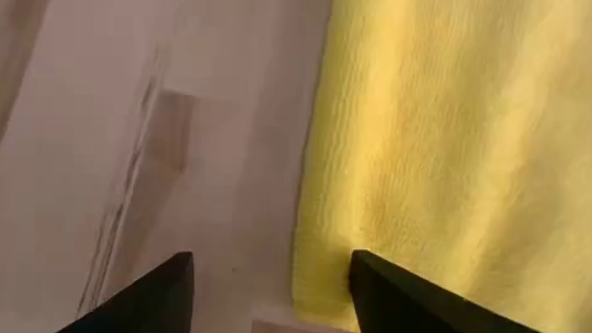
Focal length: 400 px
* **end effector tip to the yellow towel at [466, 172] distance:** 0.064 meters
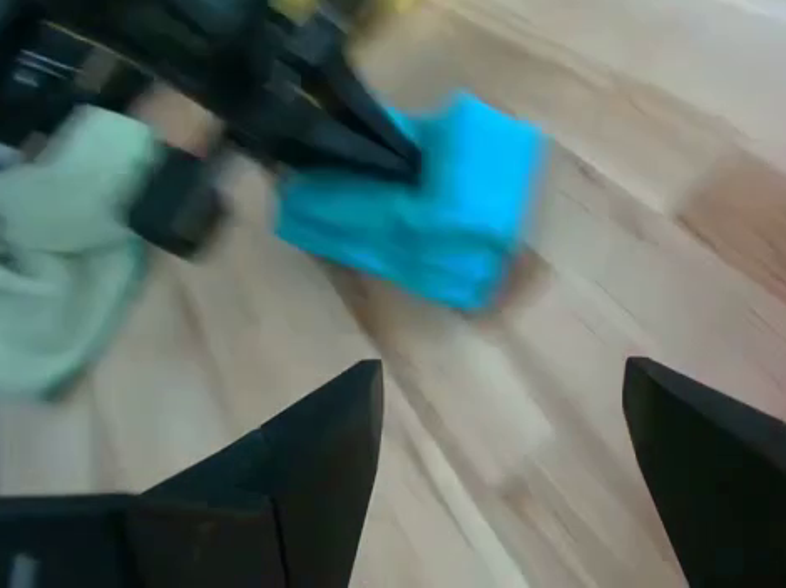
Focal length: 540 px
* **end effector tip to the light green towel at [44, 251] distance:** 0.436 meters
